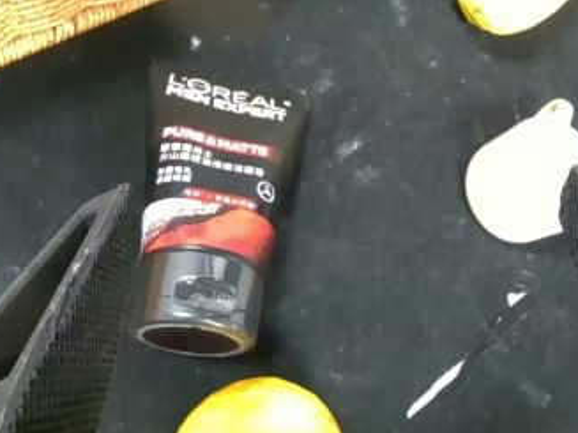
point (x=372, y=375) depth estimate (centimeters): 26
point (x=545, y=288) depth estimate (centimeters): 29
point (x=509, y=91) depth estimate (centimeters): 32
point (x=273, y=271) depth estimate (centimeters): 26
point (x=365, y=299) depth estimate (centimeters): 27
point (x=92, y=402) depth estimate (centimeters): 10
